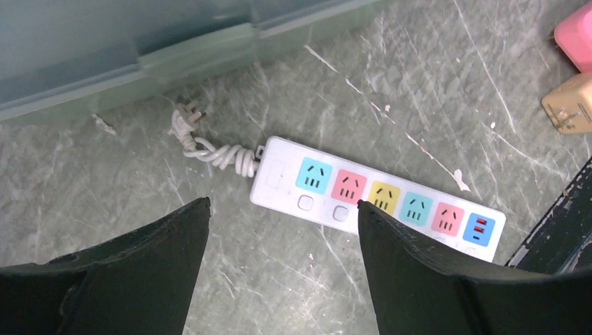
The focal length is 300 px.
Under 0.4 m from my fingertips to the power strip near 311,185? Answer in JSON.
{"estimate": true}
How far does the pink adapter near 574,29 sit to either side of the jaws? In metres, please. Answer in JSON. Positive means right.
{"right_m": 0.327}
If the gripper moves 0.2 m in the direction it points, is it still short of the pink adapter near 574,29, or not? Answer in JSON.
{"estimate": true}
